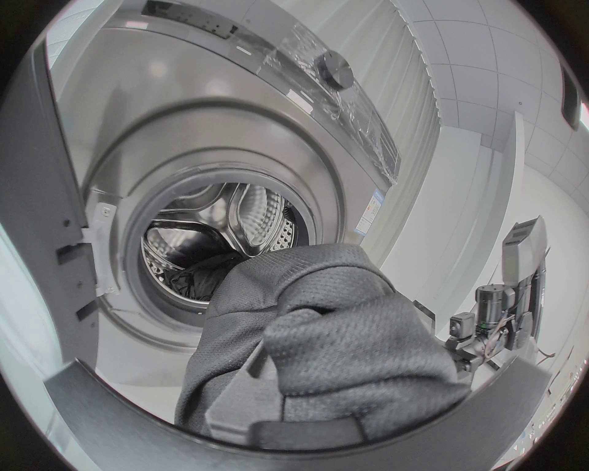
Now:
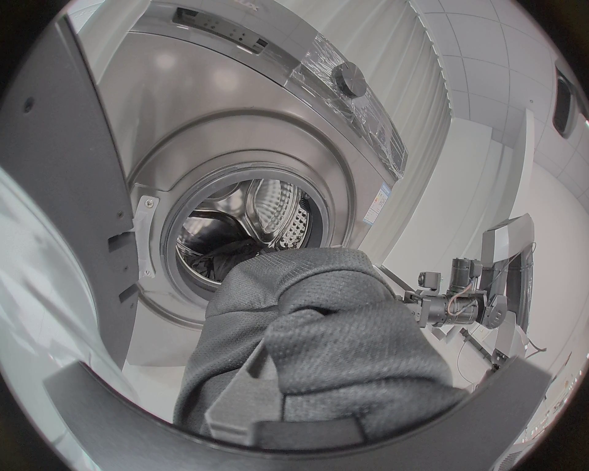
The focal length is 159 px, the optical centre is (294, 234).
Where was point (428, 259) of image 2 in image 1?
[422, 268]
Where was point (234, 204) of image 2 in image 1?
[217, 215]
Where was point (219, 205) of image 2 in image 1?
[201, 217]
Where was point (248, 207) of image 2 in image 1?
[231, 218]
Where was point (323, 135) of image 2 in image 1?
[306, 132]
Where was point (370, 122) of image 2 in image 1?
[359, 119]
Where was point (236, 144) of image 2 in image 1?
[202, 141]
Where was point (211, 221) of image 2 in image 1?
[193, 233]
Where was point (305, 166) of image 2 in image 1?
[285, 168]
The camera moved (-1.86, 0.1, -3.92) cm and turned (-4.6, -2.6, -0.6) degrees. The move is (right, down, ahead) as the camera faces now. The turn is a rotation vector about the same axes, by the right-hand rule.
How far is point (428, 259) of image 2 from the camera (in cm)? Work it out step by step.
Match in image 1: (422, 268)
Lens distortion: too large to triangulate
Depth ~ 184.7 cm
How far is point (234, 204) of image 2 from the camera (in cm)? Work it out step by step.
Match in image 1: (217, 215)
Lens distortion: small
With the camera's turn undone = (217, 215) rotated by (4.6, 2.6, 0.6) degrees = (225, 202)
Parallax in x = 225 - 234 = -9 px, too small to triangulate
Depth ~ 49.9 cm
